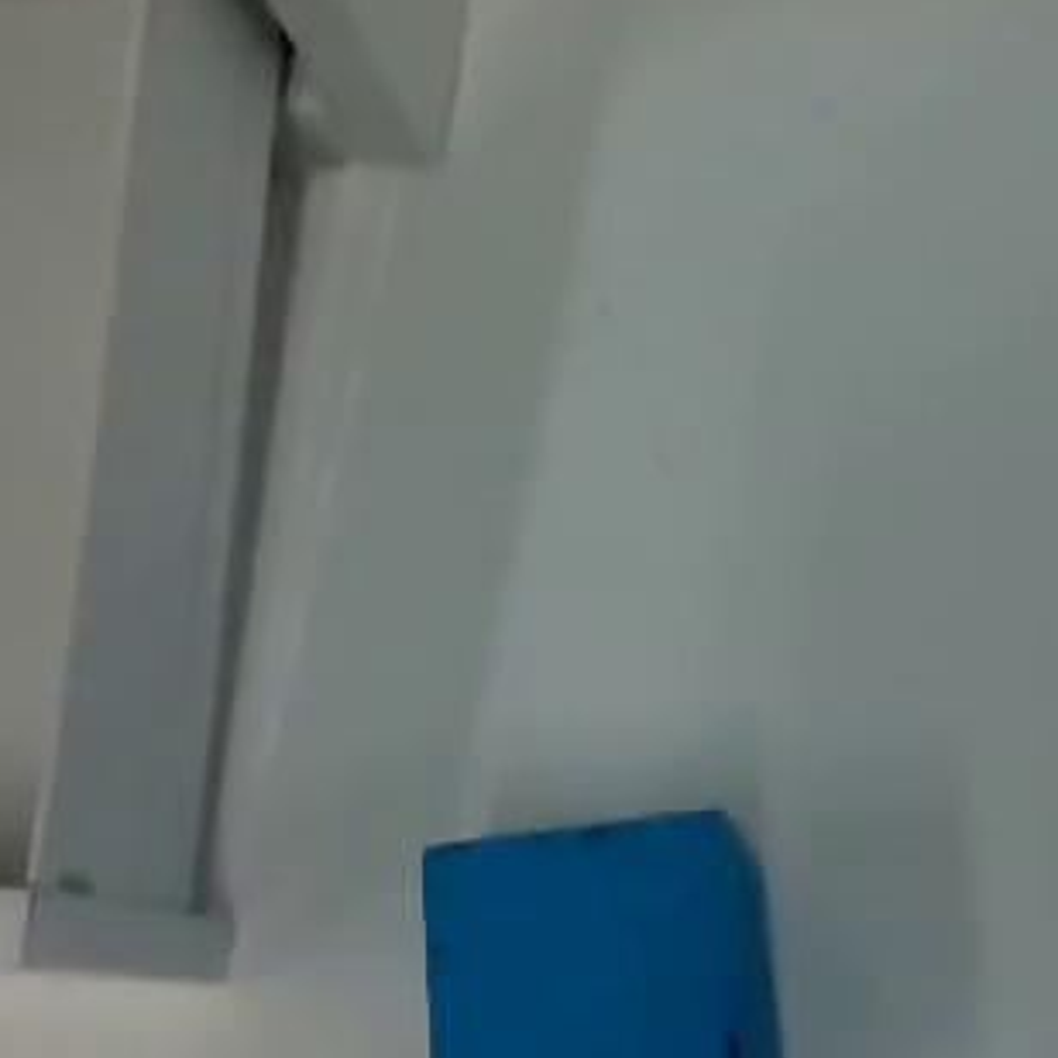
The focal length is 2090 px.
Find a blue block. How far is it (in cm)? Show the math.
Pixel: (599, 956)
Edges: (431, 1011), (772, 972)
Span in pixels = √((772 - 431)² + (1011 - 972)²) = 343 px
Physical span ≈ 5.5 cm
Depth = focal length · physical span / span in pixels = 2090 · 5.5 / 343 = 33.5 cm
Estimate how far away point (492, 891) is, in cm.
32.3
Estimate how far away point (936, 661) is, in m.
0.37
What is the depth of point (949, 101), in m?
0.41
